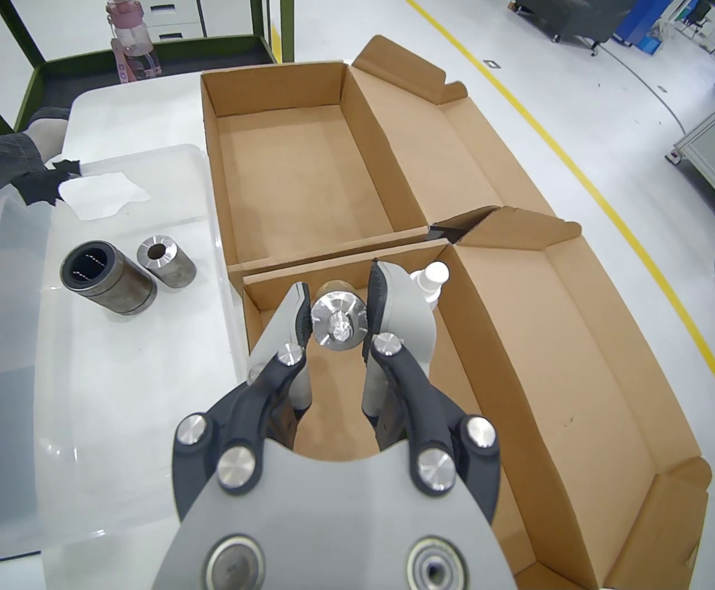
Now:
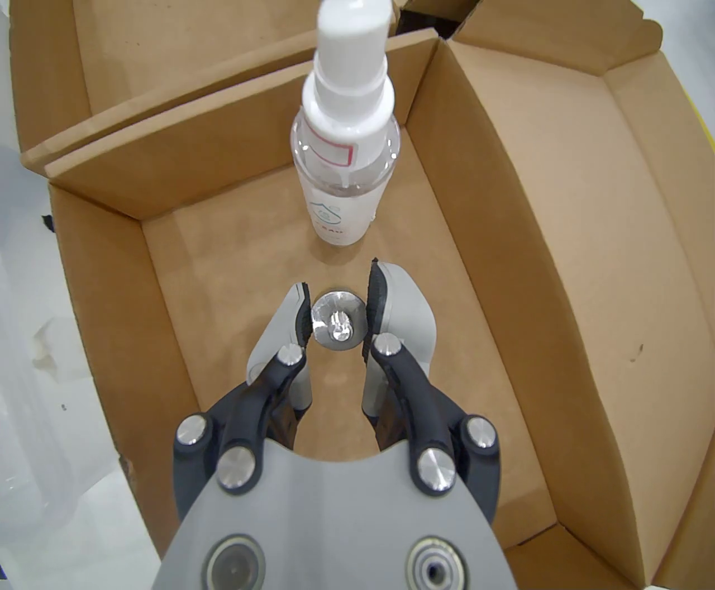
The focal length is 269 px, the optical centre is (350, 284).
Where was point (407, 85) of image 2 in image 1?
[430, 258]
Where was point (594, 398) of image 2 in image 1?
[541, 443]
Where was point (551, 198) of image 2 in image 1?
[508, 326]
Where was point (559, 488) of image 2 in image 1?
[534, 527]
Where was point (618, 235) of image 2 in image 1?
[551, 348]
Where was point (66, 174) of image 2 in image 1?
[253, 285]
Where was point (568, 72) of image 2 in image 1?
[519, 251]
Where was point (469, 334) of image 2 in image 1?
[466, 408]
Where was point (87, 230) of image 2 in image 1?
[251, 316]
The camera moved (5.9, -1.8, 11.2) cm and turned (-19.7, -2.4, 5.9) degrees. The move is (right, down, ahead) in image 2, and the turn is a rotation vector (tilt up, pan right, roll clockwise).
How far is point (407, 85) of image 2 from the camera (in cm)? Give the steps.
Match in image 1: (430, 258)
Lens distortion: too large to triangulate
Depth by eye ≈ 15.4 cm
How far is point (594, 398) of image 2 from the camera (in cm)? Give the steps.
Match in image 1: (541, 443)
Lens distortion: too large to triangulate
Depth by eye ≈ 12.3 cm
